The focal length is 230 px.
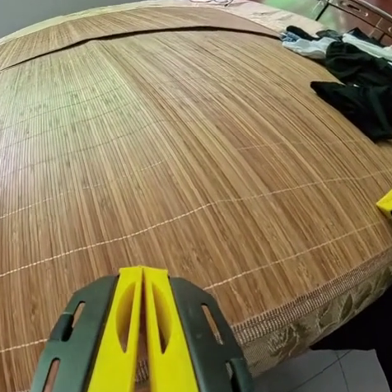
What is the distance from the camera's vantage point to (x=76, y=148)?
14.54 inches

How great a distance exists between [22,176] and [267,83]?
2.028 feet

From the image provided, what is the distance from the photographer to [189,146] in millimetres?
391

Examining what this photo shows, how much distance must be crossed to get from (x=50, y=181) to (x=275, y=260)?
1.102ft

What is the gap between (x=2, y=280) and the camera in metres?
0.206

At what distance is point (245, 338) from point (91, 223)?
22.7 centimetres

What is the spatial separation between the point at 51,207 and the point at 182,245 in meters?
0.190

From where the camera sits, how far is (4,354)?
0.149 metres

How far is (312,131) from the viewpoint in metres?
0.488

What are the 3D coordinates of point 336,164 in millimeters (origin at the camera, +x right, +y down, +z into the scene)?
(271, -78, 428)

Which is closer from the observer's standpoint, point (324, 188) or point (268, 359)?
point (268, 359)

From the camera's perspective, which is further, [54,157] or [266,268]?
[54,157]

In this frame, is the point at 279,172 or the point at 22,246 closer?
the point at 22,246

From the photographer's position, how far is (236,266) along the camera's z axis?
257 millimetres

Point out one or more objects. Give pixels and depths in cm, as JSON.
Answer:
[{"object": "ribbed bamboo mat", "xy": [138, 144], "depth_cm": 38.3}]

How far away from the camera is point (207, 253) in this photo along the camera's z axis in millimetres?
263

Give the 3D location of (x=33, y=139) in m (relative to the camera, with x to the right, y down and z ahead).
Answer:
(-0.301, -0.133, 0.387)

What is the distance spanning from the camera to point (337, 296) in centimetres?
25.9
